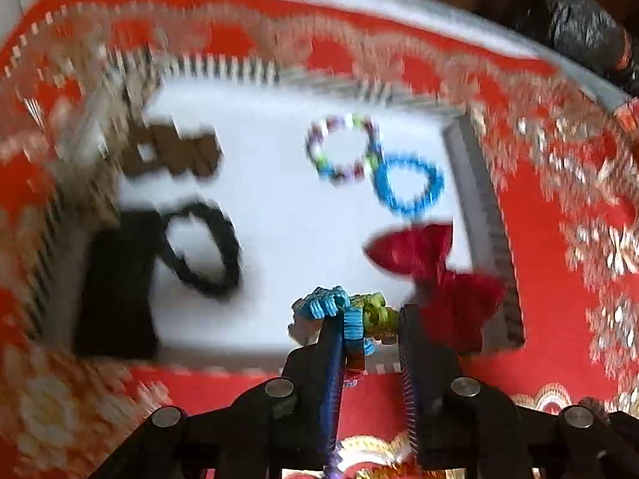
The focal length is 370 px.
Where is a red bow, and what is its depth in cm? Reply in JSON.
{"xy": [459, 304], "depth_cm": 25.7}
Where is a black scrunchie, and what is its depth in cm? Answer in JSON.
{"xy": [221, 228], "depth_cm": 23.4}
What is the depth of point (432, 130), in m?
0.357
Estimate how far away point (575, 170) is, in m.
0.449
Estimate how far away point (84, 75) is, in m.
0.243
